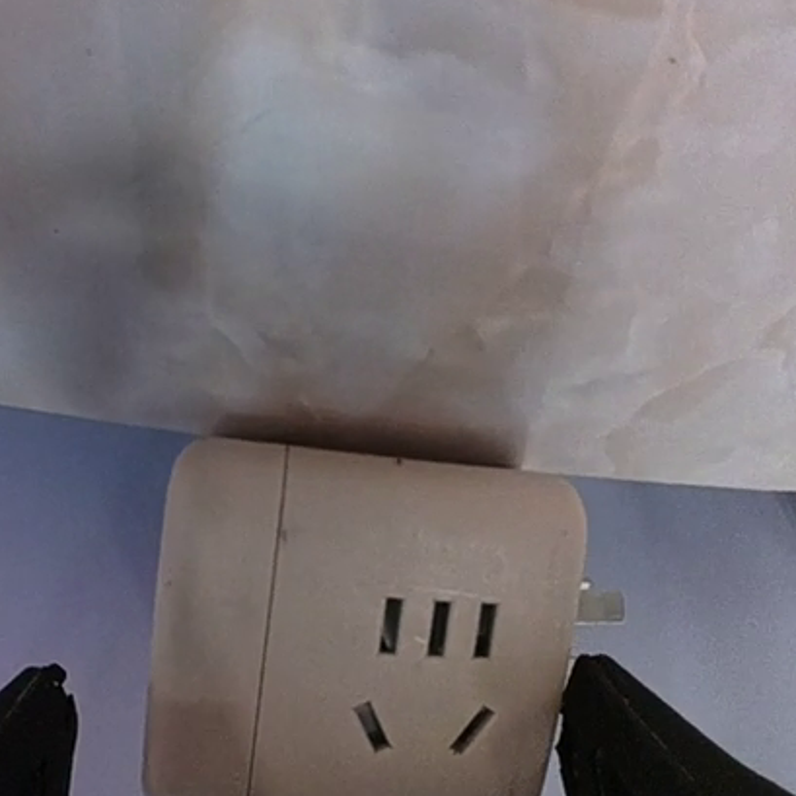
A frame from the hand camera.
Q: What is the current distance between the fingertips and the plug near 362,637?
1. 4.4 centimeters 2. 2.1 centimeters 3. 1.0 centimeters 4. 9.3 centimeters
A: 2
